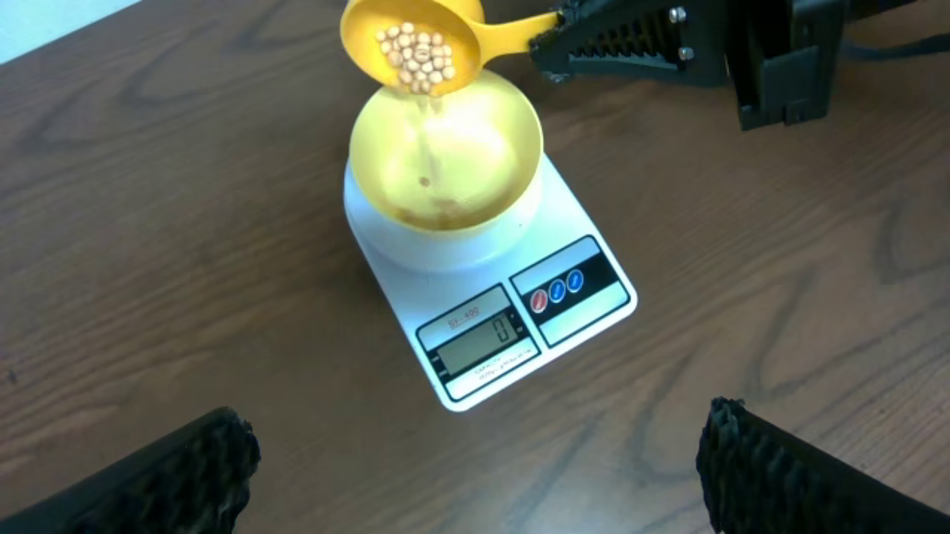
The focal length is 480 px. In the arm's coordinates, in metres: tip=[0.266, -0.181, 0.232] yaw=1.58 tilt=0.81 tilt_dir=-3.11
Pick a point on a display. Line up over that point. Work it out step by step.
Display: at (493, 334)
Spot straight below the gripper: (485, 441)
Error right in the image ~ 0.006 m
Error up in the image ~ 0.068 m
Image right, in the arm's axes = (cos(yaw), sin(yaw)) = (cos(1.58), sin(1.58)) = (-0.009, 1.000)
Image up, in the arm's axes = (-sin(yaw), cos(yaw)) = (-1.000, -0.009)
Move = error right * image right + error up * image up = 0.006 * (-0.009, 1.000) + 0.068 * (-1.000, -0.009) = (-0.068, 0.005) m
Target = tip + move = (0.266, -0.181) + (-0.068, 0.005) = (0.198, -0.176) m
Length of the move = sqrt((-0.068)**2 + 0.005**2) = 0.068 m
Already lined up (within 0.02 m)? 0.068 >= 0.02, so no
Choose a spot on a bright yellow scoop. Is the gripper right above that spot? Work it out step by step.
Bright yellow scoop: at (480, 42)
Spot straight below the gripper: (485, 441)
Error right in the image ~ -0.002 m
Error up in the image ~ 0.162 m
Image right, in the arm's axes = (cos(yaw), sin(yaw)) = (cos(1.58), sin(1.58)) = (-0.009, 1.000)
Image up, in the arm's axes = (-sin(yaw), cos(yaw)) = (-1.000, -0.009)
Move = error right * image right + error up * image up = -0.002 * (-0.009, 1.000) + 0.162 * (-1.000, -0.009) = (-0.162, -0.003) m
Target = tip + move = (0.266, -0.181) + (-0.162, -0.003) = (0.104, -0.184) m
Length of the move = sqrt((-0.162)**2 + (-0.003)**2) = 0.162 m
Lined up (within 0.02 m)? 0.162 >= 0.02, so no
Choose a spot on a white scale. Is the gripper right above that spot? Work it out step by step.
White scale: at (506, 294)
Spot straight below the gripper: (485, 441)
Error right in the image ~ 0.015 m
Error up in the image ~ 0.095 m
Image right, in the arm's axes = (cos(yaw), sin(yaw)) = (cos(1.58), sin(1.58)) = (-0.009, 1.000)
Image up, in the arm's axes = (-sin(yaw), cos(yaw)) = (-1.000, -0.009)
Move = error right * image right + error up * image up = 0.015 * (-0.009, 1.000) + 0.095 * (-1.000, -0.009) = (-0.095, 0.014) m
Target = tip + move = (0.266, -0.181) + (-0.095, 0.014) = (0.171, -0.167) m
Length of the move = sqrt((-0.095)**2 + 0.014**2) = 0.096 m
Lined up (within 0.02 m)? 0.096 >= 0.02, so no
